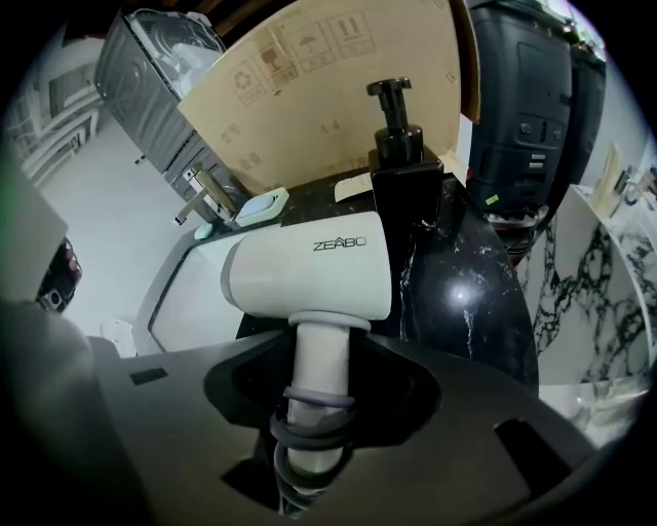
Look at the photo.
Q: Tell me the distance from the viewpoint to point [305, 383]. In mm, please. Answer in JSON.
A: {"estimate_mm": 78}
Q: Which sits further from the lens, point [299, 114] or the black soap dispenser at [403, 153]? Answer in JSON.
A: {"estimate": "point [299, 114]"}
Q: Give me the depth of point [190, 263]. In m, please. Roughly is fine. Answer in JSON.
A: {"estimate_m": 0.43}
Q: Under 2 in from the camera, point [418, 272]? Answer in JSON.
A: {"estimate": false}
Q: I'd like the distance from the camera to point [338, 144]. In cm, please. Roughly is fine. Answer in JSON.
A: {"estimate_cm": 26}
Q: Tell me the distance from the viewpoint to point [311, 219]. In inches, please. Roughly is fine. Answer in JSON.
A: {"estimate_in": 9}
